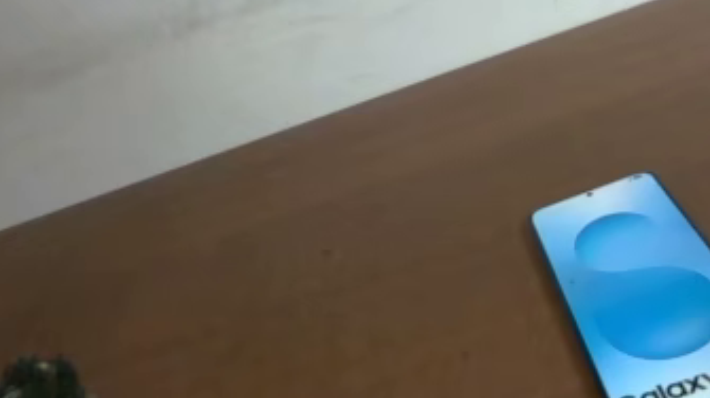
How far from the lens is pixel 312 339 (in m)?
0.390

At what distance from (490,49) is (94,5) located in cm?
34.2

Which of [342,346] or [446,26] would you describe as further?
[446,26]

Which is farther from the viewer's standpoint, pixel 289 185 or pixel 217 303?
pixel 289 185

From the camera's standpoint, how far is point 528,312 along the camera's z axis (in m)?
0.340

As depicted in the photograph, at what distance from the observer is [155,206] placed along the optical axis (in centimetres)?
62.0

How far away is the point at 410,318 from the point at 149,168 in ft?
1.282

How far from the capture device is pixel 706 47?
479 mm

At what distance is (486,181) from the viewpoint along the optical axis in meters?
0.450

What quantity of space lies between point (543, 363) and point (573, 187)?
136 millimetres

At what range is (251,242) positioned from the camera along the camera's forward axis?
503 millimetres

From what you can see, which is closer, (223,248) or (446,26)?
(223,248)

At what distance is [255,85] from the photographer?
0.631 meters

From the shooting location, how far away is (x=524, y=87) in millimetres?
536

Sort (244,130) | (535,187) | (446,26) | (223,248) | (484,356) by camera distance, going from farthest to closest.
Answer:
1. (244,130)
2. (446,26)
3. (223,248)
4. (535,187)
5. (484,356)

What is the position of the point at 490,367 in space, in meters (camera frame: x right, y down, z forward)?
(0.064, 0.078, 0.321)

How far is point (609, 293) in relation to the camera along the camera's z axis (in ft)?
1.053

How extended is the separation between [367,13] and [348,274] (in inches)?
10.51

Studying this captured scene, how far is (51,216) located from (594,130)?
511mm

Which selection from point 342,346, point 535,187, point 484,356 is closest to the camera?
point 484,356

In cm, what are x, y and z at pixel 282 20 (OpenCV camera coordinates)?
(-6.1, -15.5, 59.8)

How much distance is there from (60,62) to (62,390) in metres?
0.587

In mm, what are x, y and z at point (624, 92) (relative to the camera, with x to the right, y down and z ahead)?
(193, -76, 472)
